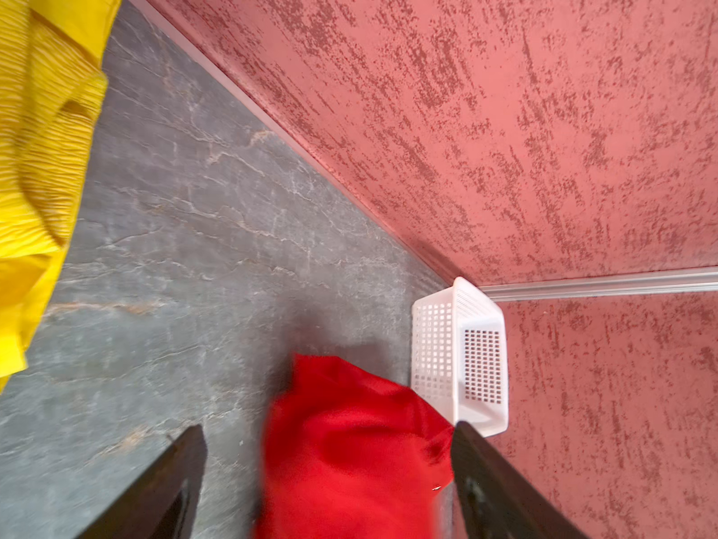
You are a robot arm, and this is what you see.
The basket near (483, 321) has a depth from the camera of 83 centimetres.
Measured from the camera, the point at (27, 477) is 18 centimetres away.
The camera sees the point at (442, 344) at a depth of 57 centimetres.
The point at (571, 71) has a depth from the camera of 32 centimetres.
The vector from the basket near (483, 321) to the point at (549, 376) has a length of 17 centimetres.
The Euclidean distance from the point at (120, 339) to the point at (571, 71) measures 48 centimetres.
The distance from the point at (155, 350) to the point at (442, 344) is 46 centimetres.
